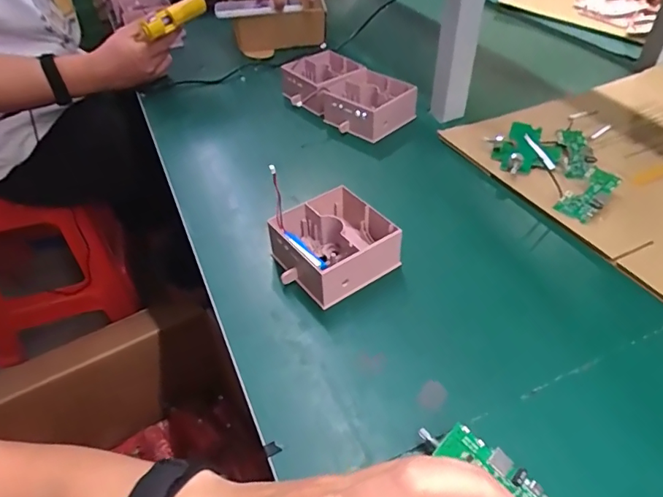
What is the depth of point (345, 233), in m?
0.490
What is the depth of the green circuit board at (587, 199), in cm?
56.9
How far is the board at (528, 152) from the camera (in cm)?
64.2
